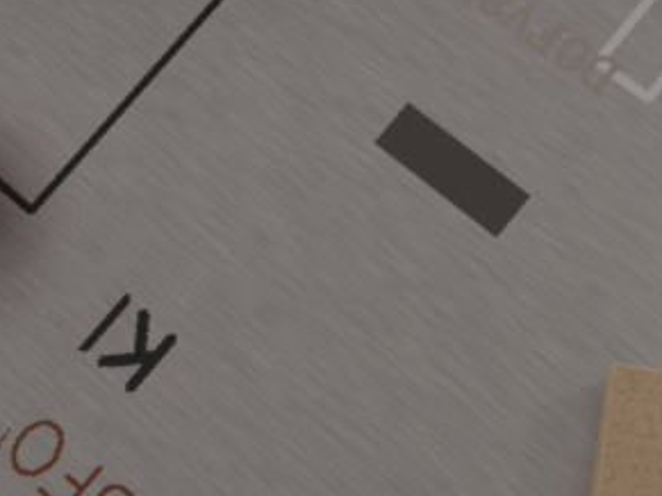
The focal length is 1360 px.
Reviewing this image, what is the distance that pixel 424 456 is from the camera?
0.418 m

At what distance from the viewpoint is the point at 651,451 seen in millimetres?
369

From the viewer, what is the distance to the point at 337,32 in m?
0.451

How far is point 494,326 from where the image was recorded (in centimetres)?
42.3

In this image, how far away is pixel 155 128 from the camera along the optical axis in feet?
1.485
